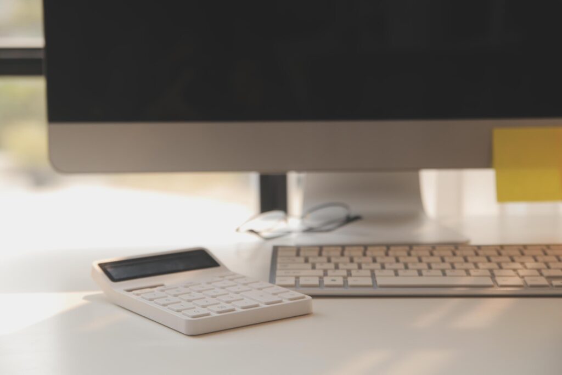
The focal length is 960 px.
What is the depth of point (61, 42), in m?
0.862
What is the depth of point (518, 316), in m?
0.665
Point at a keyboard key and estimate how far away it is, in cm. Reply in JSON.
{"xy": [434, 281], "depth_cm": 71.7}
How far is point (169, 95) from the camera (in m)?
0.870
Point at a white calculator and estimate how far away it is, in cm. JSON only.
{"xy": [194, 291], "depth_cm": 68.5}
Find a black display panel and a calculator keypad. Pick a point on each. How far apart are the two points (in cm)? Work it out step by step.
Black display panel: at (157, 265), depth ≈ 73.9 cm
Calculator keypad: at (216, 296), depth ≈ 67.5 cm
Gap in the image plane ≈ 5.2 cm
Depth gap = 73.9 - 67.5 = 6.4 cm
Total distance = sqrt(gap in the image plane^2 + depth gap^2) = sqrt(5.2^2 + 6.4^2) = 8.2 cm
